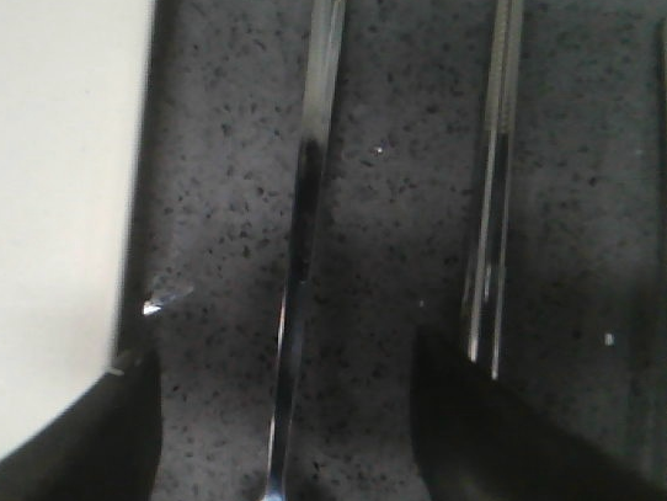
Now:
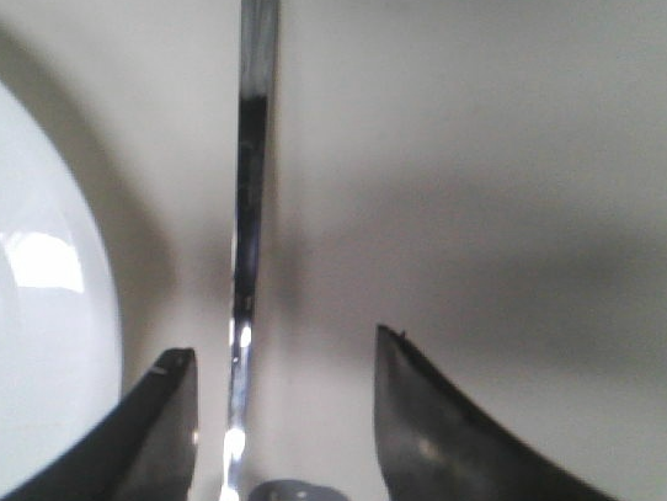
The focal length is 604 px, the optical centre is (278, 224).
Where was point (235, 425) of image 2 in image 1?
out of view
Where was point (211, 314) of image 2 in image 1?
out of view
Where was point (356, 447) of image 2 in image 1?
out of view
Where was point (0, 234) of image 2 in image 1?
out of view
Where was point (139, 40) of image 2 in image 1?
out of view
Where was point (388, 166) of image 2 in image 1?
out of view
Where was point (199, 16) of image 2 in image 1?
out of view
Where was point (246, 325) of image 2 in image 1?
out of view
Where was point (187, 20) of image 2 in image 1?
out of view
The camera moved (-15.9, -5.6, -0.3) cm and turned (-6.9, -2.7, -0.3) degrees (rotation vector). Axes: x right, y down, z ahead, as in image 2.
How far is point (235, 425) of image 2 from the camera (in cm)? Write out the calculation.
Match in image 1: out of view, so can't triangulate
Depth by eye: about 18.0 cm
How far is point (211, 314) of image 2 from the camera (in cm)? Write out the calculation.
Match in image 1: out of view, so can't triangulate
Depth by eye: about 17.4 cm
